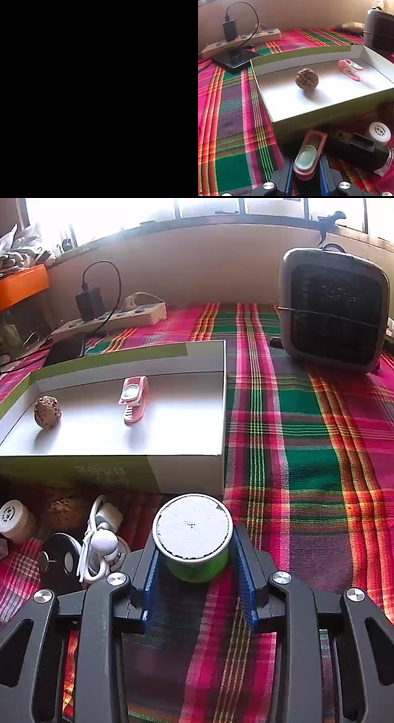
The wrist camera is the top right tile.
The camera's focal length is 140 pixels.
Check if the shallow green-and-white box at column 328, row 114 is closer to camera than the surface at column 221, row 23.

Yes

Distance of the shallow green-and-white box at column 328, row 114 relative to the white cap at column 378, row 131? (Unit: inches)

2.2 in

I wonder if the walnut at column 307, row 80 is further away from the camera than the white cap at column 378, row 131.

Yes

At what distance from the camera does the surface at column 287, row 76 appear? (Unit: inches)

9.2 in

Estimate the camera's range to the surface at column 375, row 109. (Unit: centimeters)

16.5 cm

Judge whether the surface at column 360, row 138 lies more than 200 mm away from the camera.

No

